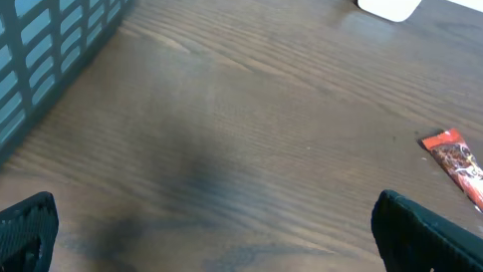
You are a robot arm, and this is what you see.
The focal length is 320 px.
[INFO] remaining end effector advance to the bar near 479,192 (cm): 19.2
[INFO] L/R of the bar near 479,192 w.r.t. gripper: right
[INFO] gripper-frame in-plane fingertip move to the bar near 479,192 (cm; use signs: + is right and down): [28.2, 17.5]
